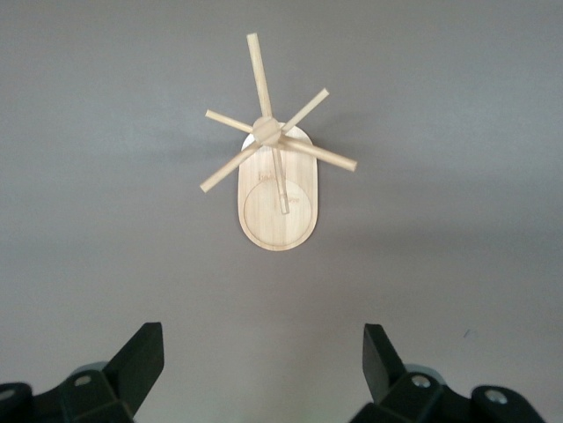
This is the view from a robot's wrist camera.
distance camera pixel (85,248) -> 62.2 cm
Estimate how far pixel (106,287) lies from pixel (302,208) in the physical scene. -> 39.6 cm
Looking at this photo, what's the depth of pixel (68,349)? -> 65.9 cm
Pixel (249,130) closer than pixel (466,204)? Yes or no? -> yes
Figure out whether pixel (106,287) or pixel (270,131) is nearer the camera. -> pixel (270,131)
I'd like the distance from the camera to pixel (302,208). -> 59.1 cm
